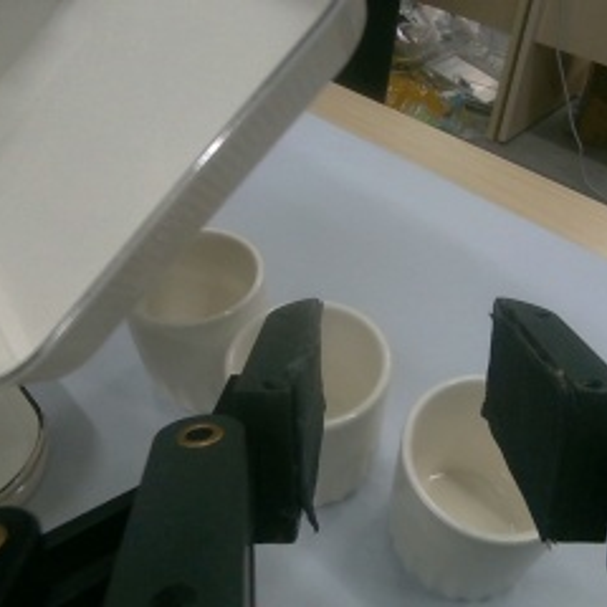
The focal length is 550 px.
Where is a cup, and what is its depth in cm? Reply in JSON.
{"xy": [206, 297], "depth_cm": 26.9}
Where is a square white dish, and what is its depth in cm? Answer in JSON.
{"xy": [8, 145], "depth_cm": 22.7}
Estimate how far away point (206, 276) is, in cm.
26.2
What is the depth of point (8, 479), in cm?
23.4
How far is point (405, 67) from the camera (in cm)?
202.2
